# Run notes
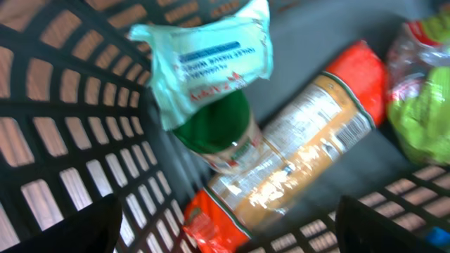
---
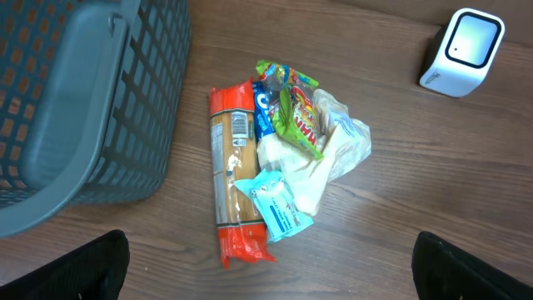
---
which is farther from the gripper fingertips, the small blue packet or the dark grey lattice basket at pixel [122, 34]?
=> the small blue packet
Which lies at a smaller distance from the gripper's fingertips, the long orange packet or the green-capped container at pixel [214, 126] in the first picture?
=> the green-capped container
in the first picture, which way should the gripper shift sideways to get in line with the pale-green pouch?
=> left
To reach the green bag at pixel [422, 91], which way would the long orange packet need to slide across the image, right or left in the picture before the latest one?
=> right
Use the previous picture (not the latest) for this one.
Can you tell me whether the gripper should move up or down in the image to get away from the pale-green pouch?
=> down
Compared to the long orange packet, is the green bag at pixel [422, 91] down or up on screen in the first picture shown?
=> up
